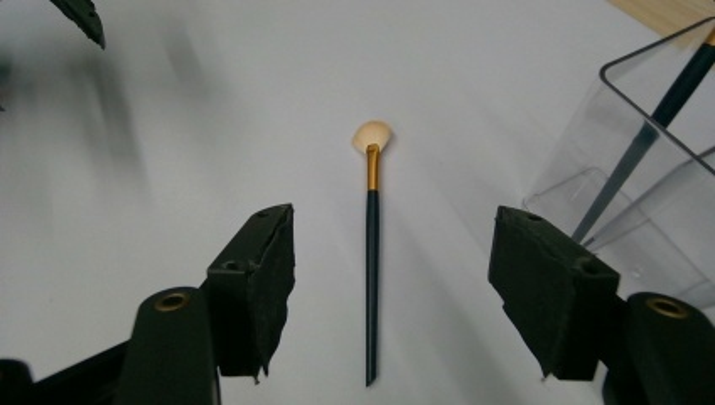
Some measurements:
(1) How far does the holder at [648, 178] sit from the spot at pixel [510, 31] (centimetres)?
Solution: approx 20.3 cm
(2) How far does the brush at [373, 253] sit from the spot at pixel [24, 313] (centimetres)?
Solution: approx 21.9 cm
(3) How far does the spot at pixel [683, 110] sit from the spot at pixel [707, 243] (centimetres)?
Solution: approx 17.1 cm
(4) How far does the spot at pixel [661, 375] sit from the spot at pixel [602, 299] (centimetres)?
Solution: approx 1.7 cm
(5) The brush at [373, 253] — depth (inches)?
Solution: That's 8.2 in.
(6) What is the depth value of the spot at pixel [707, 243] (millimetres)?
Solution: About 122 mm.
